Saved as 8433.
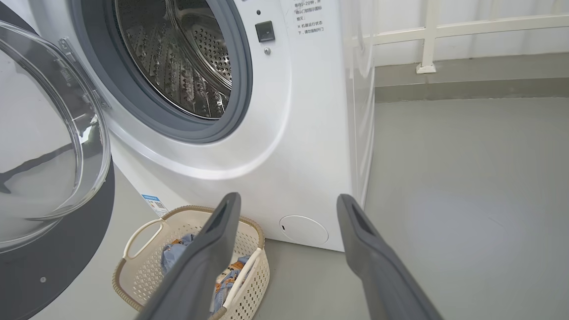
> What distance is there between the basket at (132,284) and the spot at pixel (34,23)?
The distance separating the basket at (132,284) and the spot at pixel (34,23) is roughly 494 mm.
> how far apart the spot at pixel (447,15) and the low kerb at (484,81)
The straight-line distance between the spot at pixel (447,15) and the low kerb at (484,81) is 280 mm.
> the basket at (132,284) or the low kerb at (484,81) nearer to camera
Depth-wise, of the basket at (132,284) and the low kerb at (484,81), the nearer is the basket.
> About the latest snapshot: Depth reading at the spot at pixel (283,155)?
The spot at pixel (283,155) is at a depth of 388 mm.
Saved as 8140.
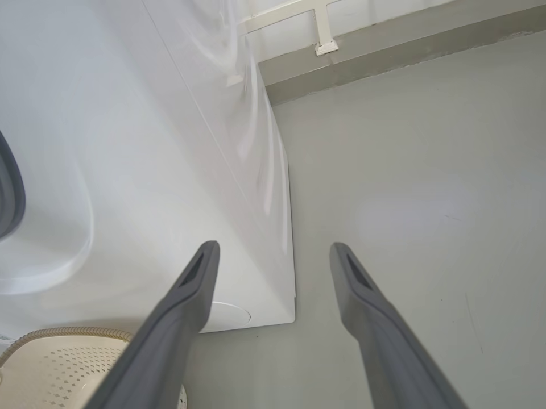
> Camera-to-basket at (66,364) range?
The basket at (66,364) appears at a camera distance of 427 mm.
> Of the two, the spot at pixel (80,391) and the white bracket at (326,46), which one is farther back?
When the spot at pixel (80,391) and the white bracket at (326,46) are compared by camera distance, the farther is the white bracket at (326,46).
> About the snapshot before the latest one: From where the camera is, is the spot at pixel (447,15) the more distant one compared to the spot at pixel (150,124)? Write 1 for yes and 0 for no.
1
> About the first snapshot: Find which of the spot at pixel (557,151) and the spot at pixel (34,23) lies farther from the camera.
Comparing the spot at pixel (34,23) and the spot at pixel (557,151), the more distant object is the spot at pixel (557,151).
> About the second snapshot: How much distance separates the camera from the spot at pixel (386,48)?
The range from the camera to the spot at pixel (386,48) is 804 mm.
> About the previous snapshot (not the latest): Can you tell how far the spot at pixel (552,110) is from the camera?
The estimated depth of the spot at pixel (552,110) from the camera is 745 mm.
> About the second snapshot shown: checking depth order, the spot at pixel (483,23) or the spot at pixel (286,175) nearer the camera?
Looking at the spot at pixel (483,23) and the spot at pixel (286,175), the camera sits closer to the spot at pixel (286,175).
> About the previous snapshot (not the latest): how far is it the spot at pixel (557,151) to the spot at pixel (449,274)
The real-world distance between the spot at pixel (557,151) and the spot at pixel (449,274) is approximately 491 mm.
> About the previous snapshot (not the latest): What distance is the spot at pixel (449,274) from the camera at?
Measured from the camera, the spot at pixel (449,274) is 449 mm away.
